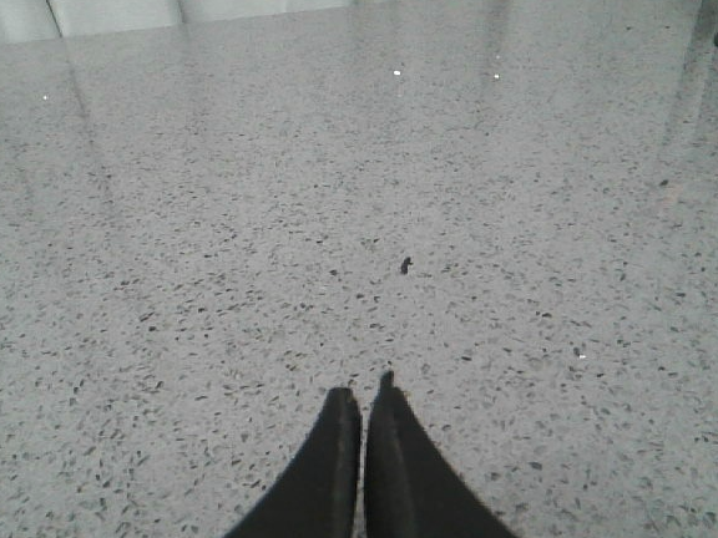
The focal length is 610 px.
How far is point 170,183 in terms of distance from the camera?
0.298 meters

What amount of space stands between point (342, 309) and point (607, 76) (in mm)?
256

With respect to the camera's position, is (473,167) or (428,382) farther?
(473,167)

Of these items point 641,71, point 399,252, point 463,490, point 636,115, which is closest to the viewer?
point 463,490

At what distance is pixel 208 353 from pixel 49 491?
2.24 inches

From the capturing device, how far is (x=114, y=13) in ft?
1.755

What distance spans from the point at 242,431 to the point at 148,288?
3.25 inches

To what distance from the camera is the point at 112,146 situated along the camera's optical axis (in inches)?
13.36

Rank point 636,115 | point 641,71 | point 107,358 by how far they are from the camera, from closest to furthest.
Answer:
1. point 107,358
2. point 636,115
3. point 641,71

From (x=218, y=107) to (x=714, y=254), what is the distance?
0.281 meters

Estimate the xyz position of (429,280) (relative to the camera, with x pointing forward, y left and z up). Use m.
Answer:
(0.220, -0.025, -0.004)

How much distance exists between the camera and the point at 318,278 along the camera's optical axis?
226mm

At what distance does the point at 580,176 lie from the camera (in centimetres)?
27.3

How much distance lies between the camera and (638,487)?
0.488 ft

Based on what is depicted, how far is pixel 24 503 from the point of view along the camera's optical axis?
15.9 cm

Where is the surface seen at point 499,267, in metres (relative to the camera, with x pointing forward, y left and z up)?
(0.223, -0.051, 0.001)

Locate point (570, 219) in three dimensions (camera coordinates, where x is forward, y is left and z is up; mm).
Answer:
(245, -85, 20)

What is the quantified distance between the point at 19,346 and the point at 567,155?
0.241 meters

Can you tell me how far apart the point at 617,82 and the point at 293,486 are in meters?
0.351

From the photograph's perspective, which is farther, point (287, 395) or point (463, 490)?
point (287, 395)

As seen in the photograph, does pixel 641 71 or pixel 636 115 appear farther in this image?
pixel 641 71

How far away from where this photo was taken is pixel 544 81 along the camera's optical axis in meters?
0.371

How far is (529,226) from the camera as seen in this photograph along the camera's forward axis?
244 mm
